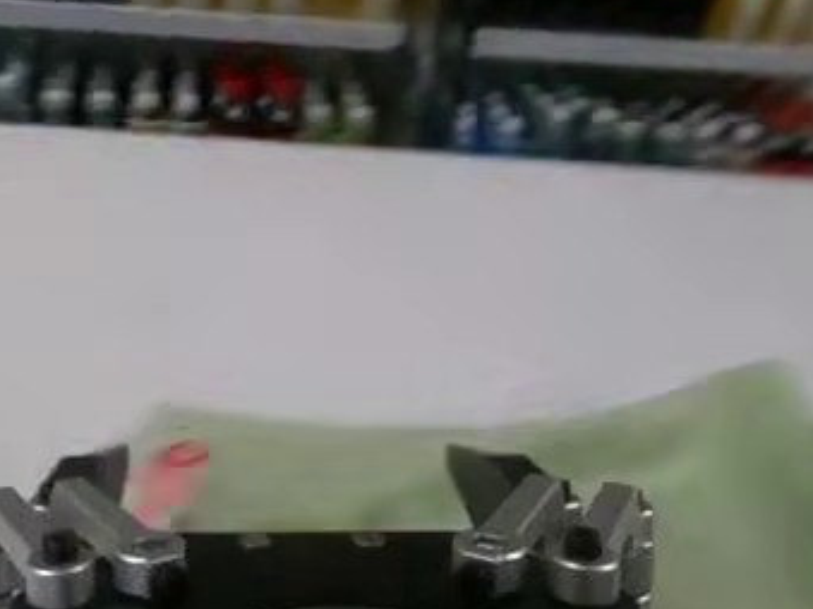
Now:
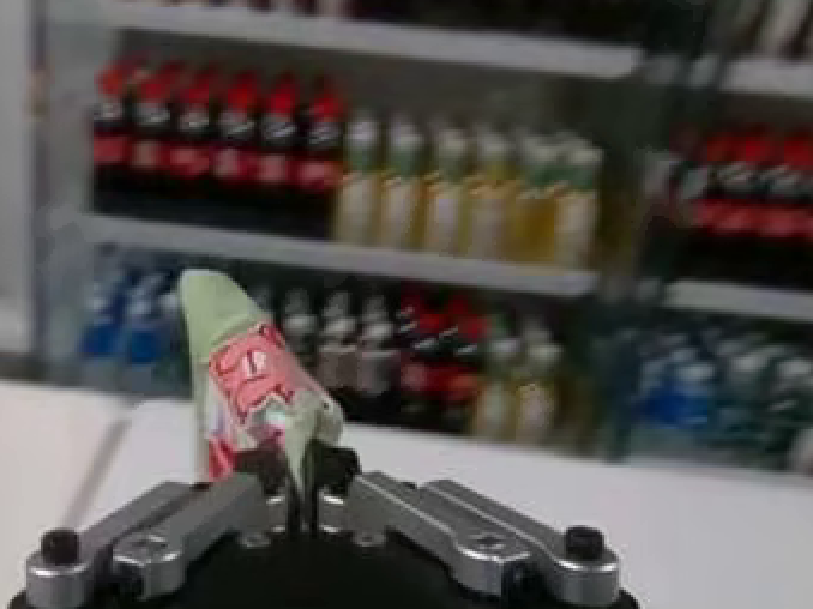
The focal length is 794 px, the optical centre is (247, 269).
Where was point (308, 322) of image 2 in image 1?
[110, 97]
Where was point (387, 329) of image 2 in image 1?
[195, 100]
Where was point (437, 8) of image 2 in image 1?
out of view
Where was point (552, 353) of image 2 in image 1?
[368, 115]
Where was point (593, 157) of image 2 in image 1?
out of view
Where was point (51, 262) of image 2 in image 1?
out of view
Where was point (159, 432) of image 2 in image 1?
out of view
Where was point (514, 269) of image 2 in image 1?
[321, 23]
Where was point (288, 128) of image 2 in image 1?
out of view
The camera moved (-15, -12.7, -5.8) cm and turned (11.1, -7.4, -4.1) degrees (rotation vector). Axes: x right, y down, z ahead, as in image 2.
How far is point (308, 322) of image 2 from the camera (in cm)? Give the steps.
Match in image 1: (110, 97)
Lens distortion: small
With the camera's turn undone = (110, 97) rotated by (-11.1, 7.4, 4.1) degrees = (223, 249)
Shift in x = 223 - 308 = -85 px
Pixels from centre = 223 - 247 = -24 px
Depth = (focal length · move right - pixels from centre · move ahead) / shift = (794 · (-15) - (-24) · (-5.8)) / (-85) = (-11910 - 139.2) / (-85) = -12049.2 / (-85) = 141.8 cm
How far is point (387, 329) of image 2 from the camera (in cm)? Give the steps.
Match in image 1: (195, 100)
Lens distortion: small
With the camera's turn undone = (195, 100) rotated by (-11.1, 7.4, 4.1) degrees = (304, 257)
Shift in x = 304 - 387 = -83 px
Pixels from centre = 304 - 247 = 57 px
Depth = (focal length · move right - pixels from centre · move ahead) / shift = (794 · (-15) - 57 · (-5.8)) / (-83) = (-11910 - (-330.6)) / (-83) = -11579.4 / (-83) = 139.5 cm
